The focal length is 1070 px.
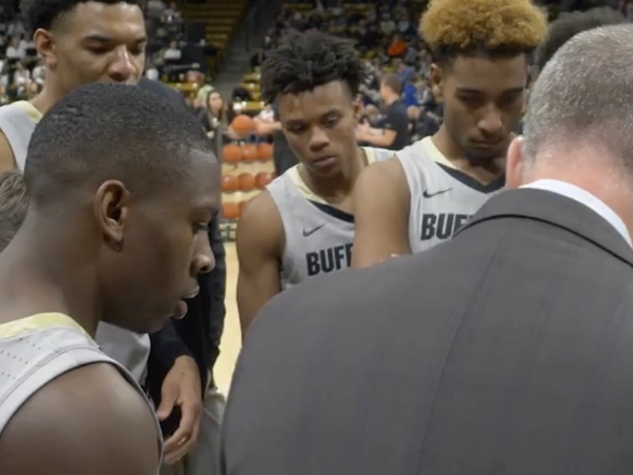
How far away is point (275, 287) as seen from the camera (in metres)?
2.95

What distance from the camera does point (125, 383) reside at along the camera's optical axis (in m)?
1.40

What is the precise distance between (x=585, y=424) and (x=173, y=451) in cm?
174

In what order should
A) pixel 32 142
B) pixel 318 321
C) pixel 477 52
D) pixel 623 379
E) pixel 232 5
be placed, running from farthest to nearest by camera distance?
pixel 232 5 → pixel 477 52 → pixel 32 142 → pixel 318 321 → pixel 623 379

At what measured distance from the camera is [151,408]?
144 centimetres

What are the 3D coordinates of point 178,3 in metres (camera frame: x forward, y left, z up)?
(24.90, 3.19, 5.40)

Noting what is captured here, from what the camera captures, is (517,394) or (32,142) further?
(32,142)

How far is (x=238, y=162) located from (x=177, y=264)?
28.9 ft

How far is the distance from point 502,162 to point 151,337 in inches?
38.2

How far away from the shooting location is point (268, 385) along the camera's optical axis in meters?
1.20

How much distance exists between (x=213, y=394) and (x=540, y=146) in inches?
72.2

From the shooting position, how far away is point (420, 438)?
1.06 metres

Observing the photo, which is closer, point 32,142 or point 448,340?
point 448,340

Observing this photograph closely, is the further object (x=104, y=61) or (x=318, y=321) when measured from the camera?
(x=104, y=61)

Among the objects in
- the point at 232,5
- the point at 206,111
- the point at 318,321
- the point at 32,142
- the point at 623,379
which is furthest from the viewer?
the point at 232,5

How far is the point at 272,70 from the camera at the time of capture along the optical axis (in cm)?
313

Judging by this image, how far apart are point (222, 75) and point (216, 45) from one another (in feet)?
3.22

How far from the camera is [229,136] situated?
426 inches

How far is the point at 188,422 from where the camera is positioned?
8.57 feet

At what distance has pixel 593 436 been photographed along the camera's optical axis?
1.00 meters

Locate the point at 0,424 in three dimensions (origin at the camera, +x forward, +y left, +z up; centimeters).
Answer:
(135, 39, -23)

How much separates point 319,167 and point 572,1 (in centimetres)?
1789

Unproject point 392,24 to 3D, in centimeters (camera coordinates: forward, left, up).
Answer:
(2218, -159, 442)
